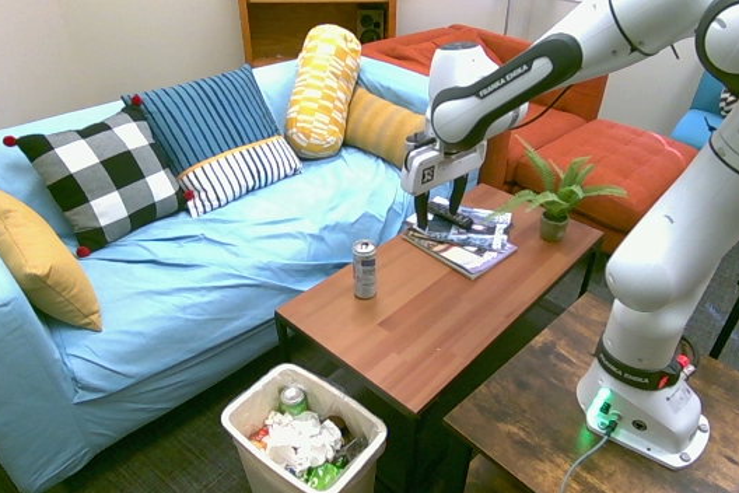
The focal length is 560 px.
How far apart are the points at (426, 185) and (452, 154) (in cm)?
7.3
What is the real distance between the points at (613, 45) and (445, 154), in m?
0.365
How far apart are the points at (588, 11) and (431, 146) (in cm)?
35.9
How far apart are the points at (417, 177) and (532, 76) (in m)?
0.299
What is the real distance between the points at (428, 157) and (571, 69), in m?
0.320
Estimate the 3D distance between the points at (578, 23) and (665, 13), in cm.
10.2
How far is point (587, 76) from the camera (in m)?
0.735
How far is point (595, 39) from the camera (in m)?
0.700
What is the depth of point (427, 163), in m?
0.986
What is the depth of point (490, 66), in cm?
89.6
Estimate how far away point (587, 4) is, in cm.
70.8
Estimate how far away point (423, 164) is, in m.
0.979
